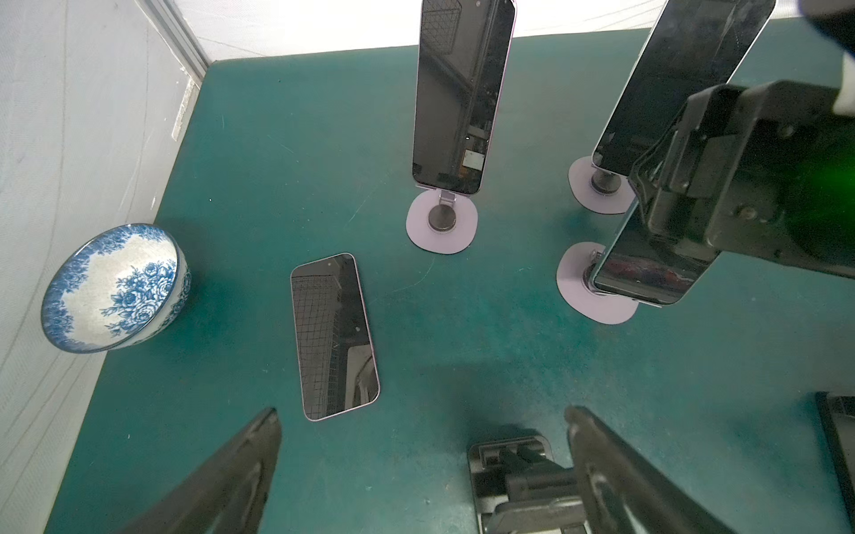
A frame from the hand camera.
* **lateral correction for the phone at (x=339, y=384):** Left.
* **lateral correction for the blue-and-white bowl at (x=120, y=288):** Left.
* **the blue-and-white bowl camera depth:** 31.5 cm.
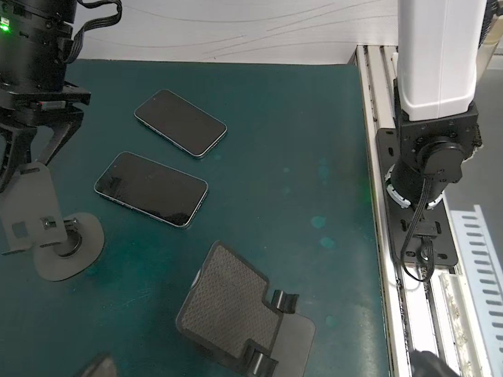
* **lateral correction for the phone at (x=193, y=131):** Left.
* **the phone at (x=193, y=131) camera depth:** 46.6 cm.
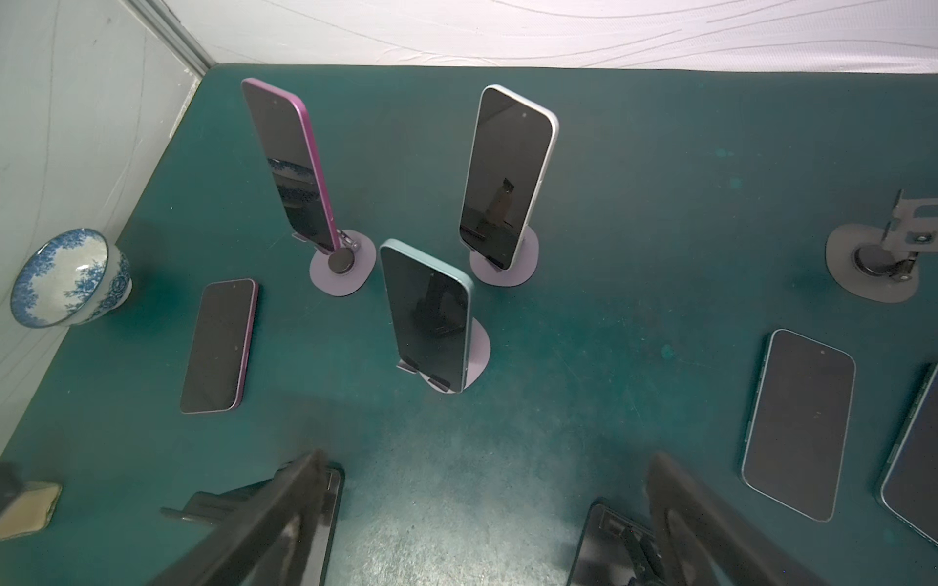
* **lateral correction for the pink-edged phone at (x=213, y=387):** Left.
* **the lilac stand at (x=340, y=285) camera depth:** 41.6 cm.
